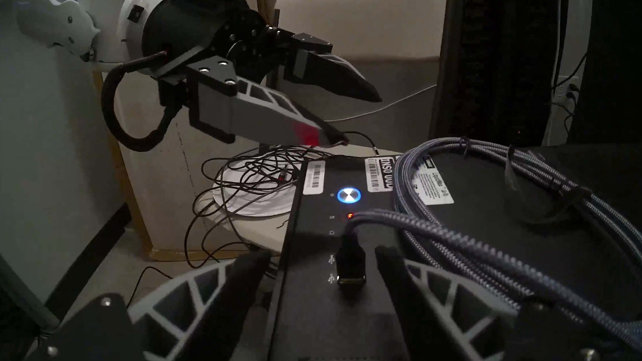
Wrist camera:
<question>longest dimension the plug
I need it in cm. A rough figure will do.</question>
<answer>3 cm.</answer>
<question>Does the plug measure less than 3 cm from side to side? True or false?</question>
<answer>True.</answer>
